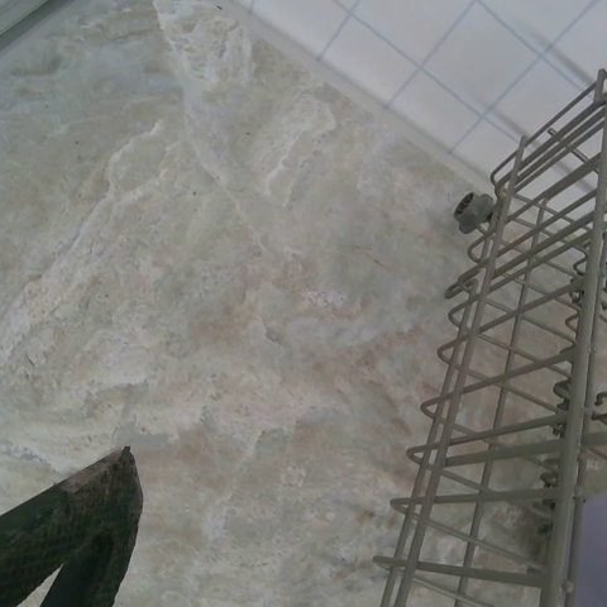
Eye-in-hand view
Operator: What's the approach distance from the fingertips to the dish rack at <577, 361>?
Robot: About 8.8 centimetres, forward only.
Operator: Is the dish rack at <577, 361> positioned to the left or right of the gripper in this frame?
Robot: Right, I think.
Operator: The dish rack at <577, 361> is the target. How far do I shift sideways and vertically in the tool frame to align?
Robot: You'd move 7.7 centimetres to the right and 3.2 centimetres down.
